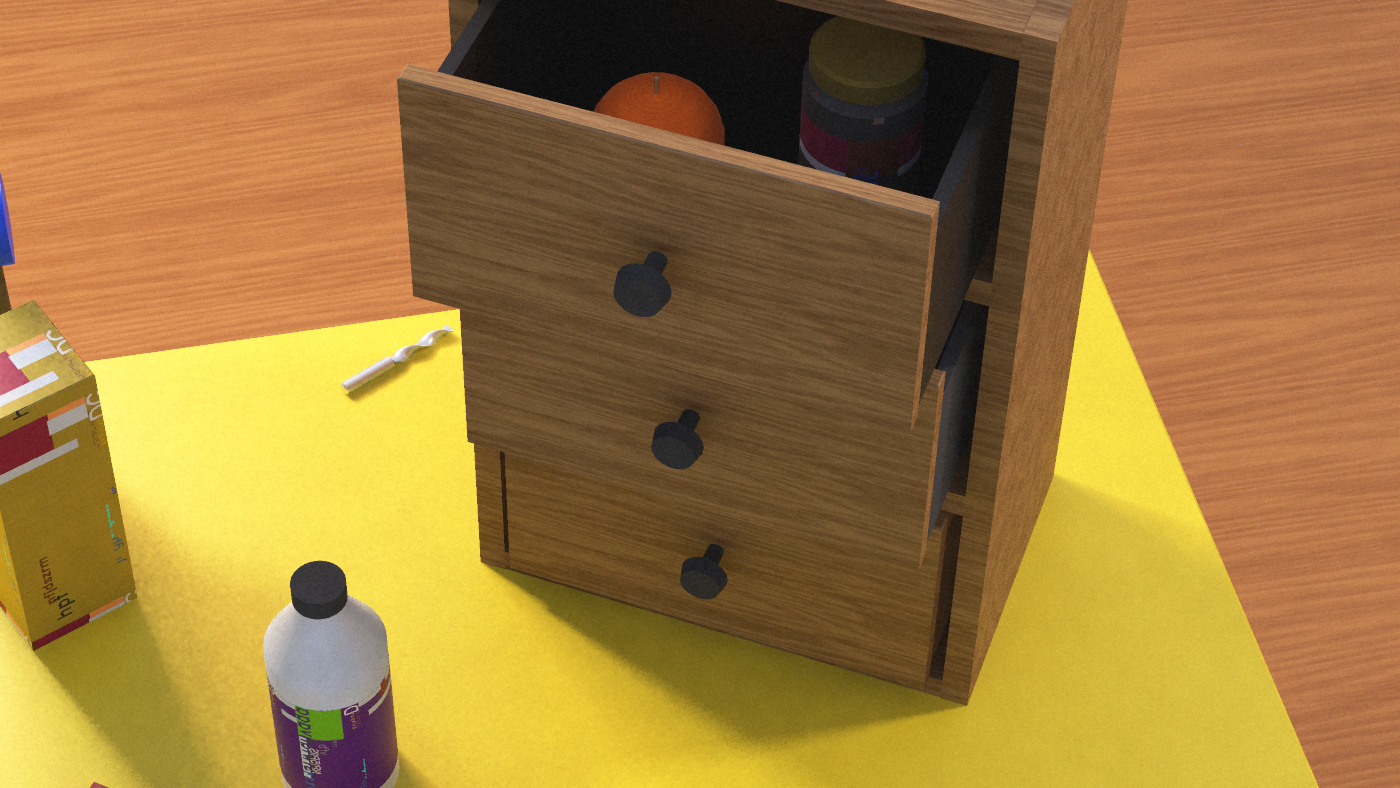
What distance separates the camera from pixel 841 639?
176.8 centimetres

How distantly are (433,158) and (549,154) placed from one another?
0.210 feet

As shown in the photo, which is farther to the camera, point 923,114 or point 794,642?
point 794,642

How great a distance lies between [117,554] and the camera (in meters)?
1.797

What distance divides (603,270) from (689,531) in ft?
1.053

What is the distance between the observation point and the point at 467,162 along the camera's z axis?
1439 millimetres

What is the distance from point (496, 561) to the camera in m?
1.852

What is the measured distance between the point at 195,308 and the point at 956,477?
1.419 m

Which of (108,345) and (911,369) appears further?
(108,345)

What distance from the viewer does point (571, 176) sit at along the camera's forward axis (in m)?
1.421

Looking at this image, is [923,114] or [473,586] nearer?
[923,114]

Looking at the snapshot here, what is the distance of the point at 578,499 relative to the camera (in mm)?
1761

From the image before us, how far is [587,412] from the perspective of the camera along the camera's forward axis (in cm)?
162.4

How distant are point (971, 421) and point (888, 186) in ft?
0.636

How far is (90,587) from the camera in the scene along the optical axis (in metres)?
1.801

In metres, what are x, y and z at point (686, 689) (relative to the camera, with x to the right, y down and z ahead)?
(-0.008, 0.175, 1.795)

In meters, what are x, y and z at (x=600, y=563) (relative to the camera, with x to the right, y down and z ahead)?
(-0.059, 0.100, 1.797)

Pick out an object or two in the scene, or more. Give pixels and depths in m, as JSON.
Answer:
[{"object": "bottle", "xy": [330, 686], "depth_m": 1.641}]
